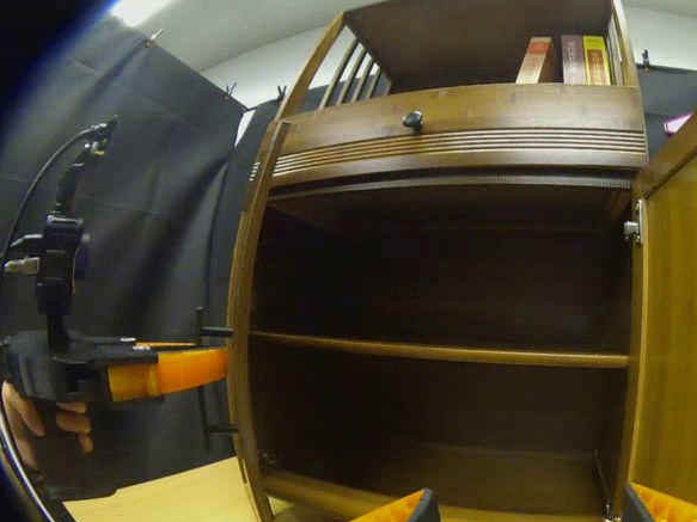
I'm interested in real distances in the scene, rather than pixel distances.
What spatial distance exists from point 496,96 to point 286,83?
1358 mm

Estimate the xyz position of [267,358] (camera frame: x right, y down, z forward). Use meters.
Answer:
(-0.158, 0.186, 0.666)

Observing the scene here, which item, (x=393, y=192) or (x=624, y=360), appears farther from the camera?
(x=393, y=192)

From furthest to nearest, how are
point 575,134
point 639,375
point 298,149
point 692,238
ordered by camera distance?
point 298,149, point 575,134, point 639,375, point 692,238

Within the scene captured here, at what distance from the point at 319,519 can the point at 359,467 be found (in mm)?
166

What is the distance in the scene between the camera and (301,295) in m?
0.764

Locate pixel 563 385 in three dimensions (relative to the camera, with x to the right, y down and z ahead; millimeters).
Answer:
(430, 293, 653)

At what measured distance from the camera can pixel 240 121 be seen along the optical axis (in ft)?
5.045

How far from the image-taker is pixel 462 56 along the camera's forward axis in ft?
2.769

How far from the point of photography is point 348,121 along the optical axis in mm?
564

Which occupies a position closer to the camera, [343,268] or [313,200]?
[313,200]

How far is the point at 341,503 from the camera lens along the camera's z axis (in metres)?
0.501

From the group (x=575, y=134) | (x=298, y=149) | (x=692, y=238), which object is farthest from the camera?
(x=298, y=149)

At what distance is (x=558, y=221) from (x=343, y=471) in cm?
69.5

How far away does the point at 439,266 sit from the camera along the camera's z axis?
0.820 meters

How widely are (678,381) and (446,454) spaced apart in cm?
67.6

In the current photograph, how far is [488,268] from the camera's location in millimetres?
763

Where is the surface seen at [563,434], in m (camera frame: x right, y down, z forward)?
(0.427, 0.419, 0.629)

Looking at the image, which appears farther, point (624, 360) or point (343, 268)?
point (343, 268)

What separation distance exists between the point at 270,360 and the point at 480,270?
471 mm

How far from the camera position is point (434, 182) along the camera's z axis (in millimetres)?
471

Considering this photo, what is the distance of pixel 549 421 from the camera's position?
2.145ft

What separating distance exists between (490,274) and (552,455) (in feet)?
1.572
